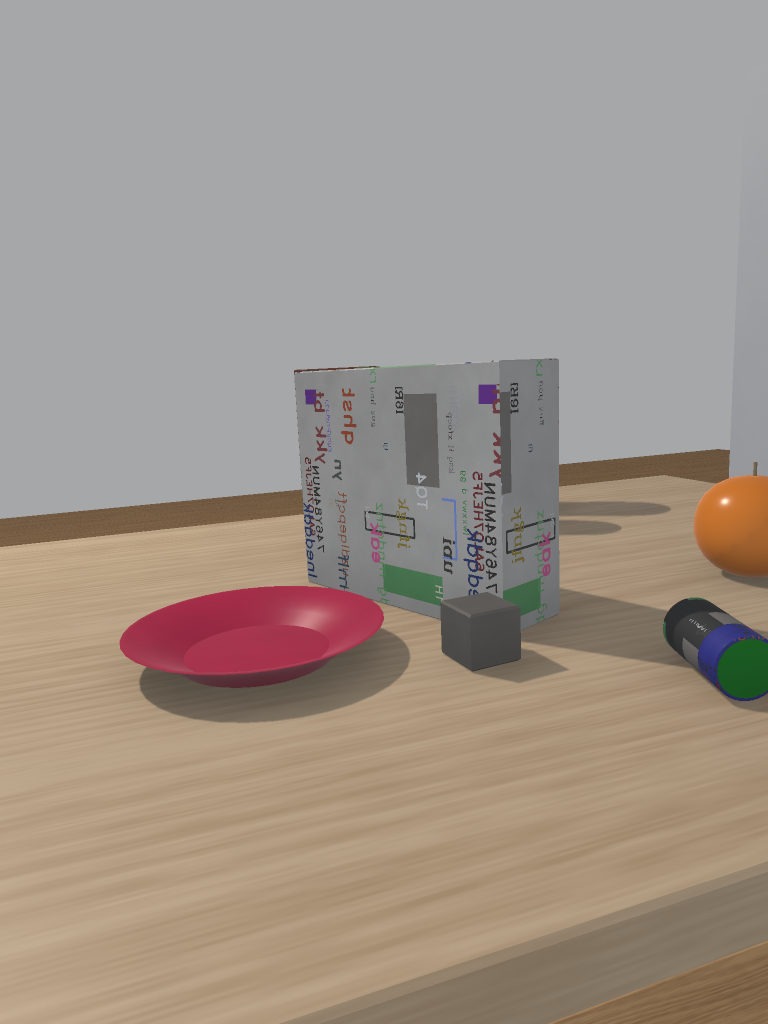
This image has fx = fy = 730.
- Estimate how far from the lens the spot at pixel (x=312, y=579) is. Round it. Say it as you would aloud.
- fifty-eight centimetres
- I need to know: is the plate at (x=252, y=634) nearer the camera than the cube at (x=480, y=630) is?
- no
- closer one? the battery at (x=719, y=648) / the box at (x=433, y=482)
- the battery
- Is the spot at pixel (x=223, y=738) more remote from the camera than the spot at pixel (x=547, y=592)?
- no
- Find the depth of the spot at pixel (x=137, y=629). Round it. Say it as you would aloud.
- forty-four centimetres
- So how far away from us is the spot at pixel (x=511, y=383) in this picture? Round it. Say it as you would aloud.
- forty-two centimetres
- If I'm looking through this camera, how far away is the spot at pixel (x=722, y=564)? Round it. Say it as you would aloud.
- fifty-four centimetres
